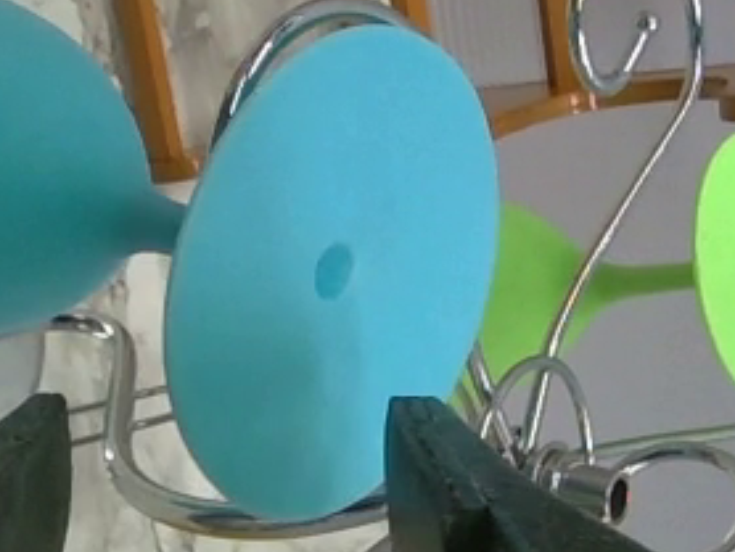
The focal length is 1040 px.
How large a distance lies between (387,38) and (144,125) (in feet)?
1.324

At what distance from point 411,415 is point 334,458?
0.030m

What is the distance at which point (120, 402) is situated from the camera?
317 mm

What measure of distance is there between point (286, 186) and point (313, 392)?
32 millimetres

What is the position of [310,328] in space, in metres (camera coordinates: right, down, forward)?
(-0.009, 0.008, 0.154)

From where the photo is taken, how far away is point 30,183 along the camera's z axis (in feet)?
0.598

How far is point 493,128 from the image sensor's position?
1.591 feet

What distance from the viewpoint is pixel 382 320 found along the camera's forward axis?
0.165m

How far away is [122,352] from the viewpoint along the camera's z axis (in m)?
0.355

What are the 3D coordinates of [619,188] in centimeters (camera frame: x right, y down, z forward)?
(15.1, -5.3, 64.5)

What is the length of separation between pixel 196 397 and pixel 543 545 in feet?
0.201

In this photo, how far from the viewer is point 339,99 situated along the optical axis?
14.7cm

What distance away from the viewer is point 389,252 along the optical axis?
16.3cm

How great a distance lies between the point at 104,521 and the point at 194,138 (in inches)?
8.36

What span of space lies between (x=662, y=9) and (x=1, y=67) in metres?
0.471

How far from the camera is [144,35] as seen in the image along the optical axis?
0.512 meters

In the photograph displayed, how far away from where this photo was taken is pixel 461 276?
17.4 centimetres

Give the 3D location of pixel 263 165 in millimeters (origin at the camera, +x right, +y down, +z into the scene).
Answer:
(-14, -15, 141)
